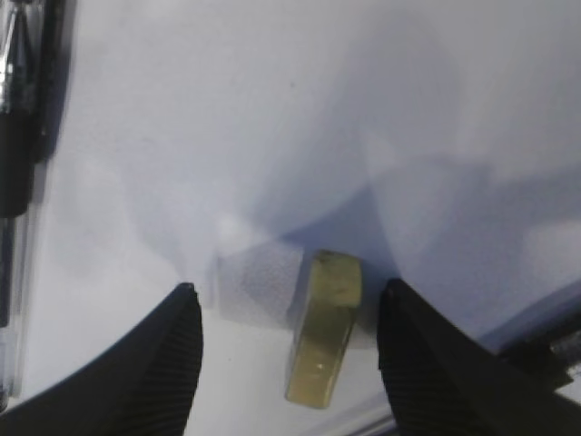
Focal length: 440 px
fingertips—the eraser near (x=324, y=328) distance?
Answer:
approximately 2.1 centimetres
